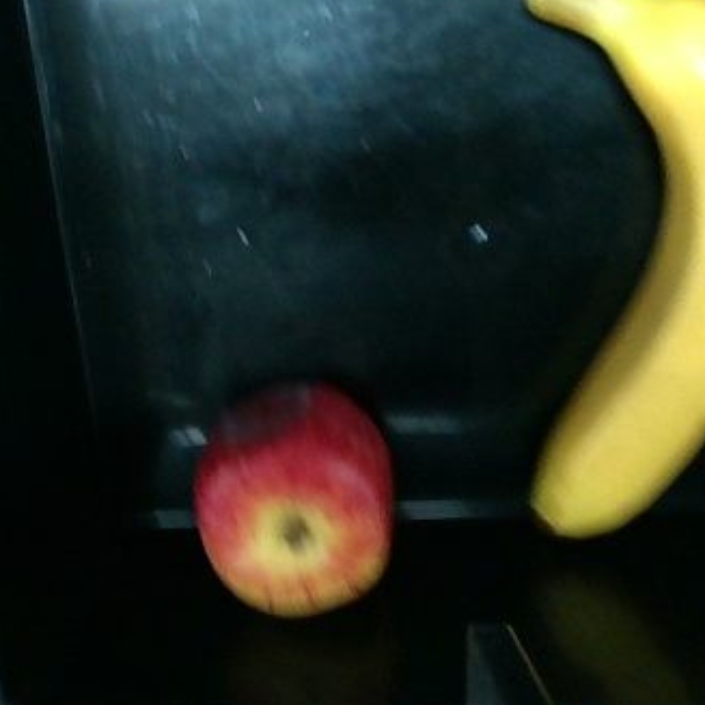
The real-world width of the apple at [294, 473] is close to 6.3 cm.
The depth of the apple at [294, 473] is 26.1 cm.
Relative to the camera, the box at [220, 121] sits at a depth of 28.5 cm.
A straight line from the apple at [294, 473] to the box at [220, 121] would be 12.1 cm long.
